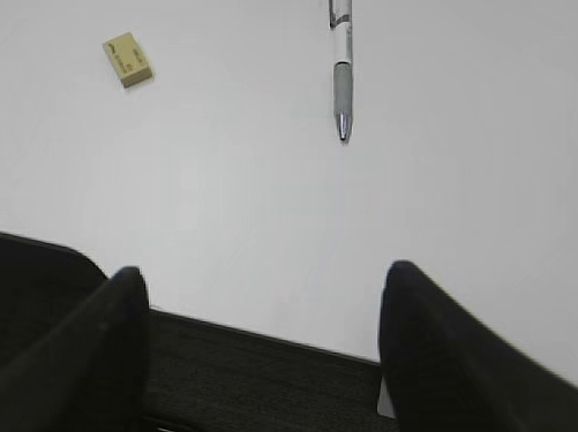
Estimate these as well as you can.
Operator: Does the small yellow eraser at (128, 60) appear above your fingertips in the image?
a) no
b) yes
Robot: b
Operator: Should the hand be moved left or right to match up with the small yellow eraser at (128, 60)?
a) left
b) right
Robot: a
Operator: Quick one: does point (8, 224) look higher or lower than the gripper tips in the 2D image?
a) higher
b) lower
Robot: a
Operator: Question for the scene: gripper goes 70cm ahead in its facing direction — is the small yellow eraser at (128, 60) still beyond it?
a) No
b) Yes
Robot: a
